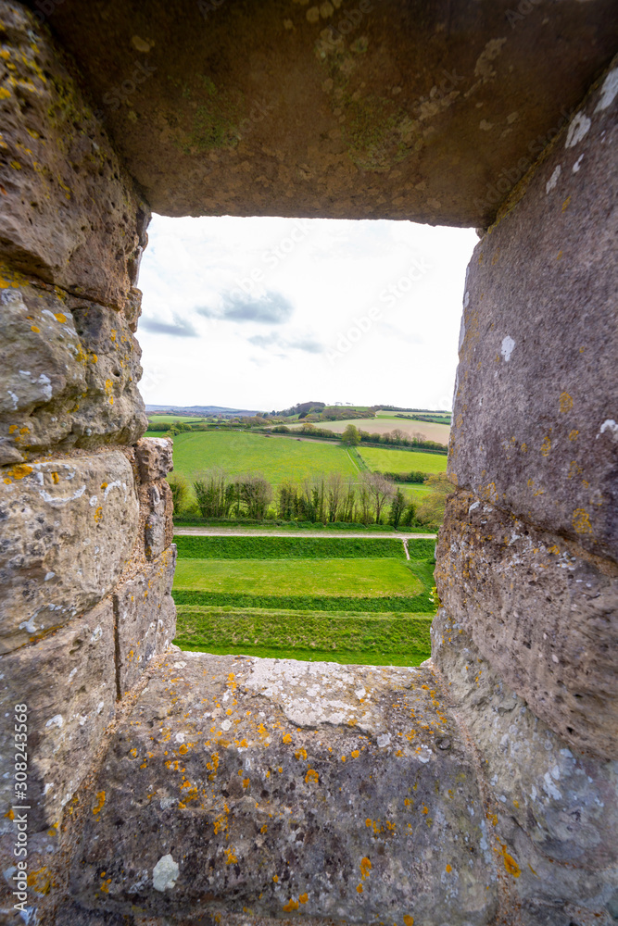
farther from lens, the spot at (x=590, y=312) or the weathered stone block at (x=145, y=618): The weathered stone block at (x=145, y=618).
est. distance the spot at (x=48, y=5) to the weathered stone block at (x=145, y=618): 1250 millimeters.
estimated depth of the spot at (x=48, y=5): 771 millimeters.
